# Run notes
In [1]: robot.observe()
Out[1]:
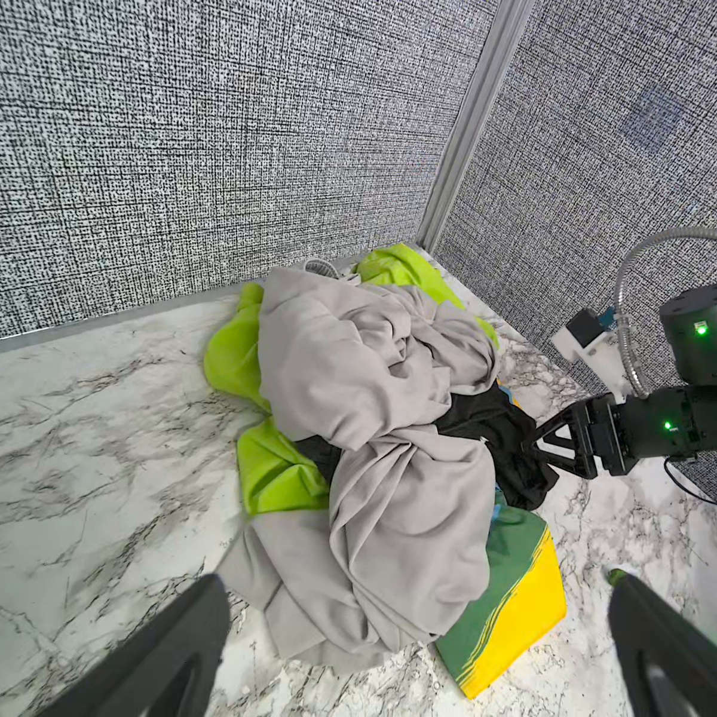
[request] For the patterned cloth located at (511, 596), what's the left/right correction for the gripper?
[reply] 79 mm to the right
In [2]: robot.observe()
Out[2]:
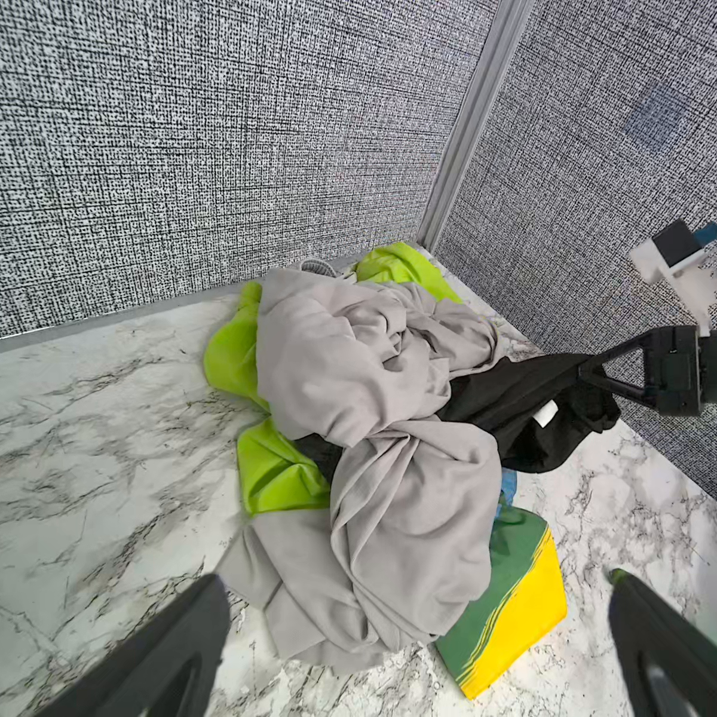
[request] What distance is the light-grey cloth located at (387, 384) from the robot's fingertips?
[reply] about 241 mm
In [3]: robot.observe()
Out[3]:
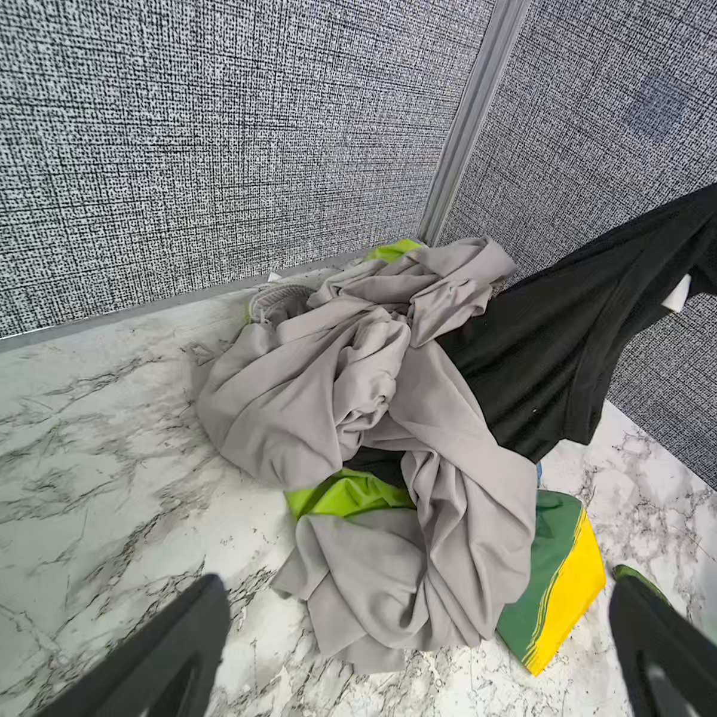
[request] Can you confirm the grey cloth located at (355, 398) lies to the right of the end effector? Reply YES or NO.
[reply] NO
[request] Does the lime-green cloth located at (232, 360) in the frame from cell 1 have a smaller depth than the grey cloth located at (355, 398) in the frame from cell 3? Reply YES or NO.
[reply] NO
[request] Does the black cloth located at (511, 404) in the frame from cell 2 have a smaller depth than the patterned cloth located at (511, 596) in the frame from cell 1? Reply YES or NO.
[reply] NO
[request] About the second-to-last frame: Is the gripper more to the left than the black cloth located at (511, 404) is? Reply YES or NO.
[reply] YES
